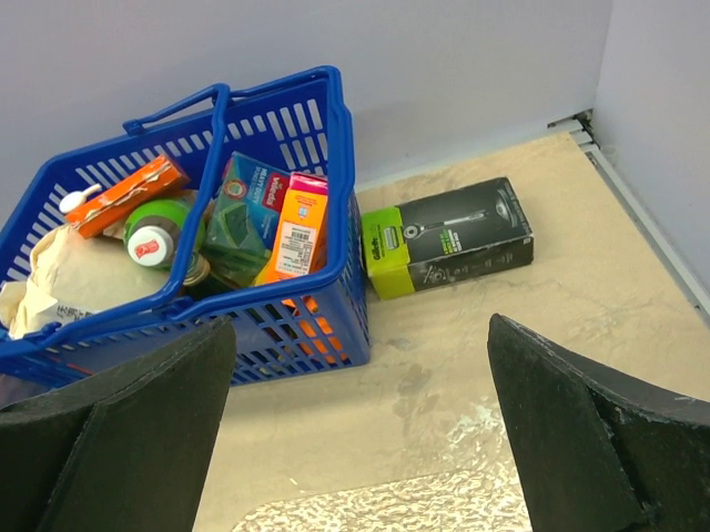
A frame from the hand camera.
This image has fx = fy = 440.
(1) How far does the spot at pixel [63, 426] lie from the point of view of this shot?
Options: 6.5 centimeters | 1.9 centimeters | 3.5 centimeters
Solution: 6.5 centimeters
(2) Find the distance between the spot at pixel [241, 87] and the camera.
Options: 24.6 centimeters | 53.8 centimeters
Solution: 53.8 centimeters
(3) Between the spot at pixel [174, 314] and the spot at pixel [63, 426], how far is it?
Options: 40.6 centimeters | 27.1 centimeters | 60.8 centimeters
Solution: 27.1 centimeters
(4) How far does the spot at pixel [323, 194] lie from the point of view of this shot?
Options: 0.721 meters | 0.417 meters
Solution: 0.417 meters
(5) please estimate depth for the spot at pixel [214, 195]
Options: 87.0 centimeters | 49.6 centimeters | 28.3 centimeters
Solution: 49.6 centimeters
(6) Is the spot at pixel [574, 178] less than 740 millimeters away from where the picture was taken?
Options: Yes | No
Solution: Yes
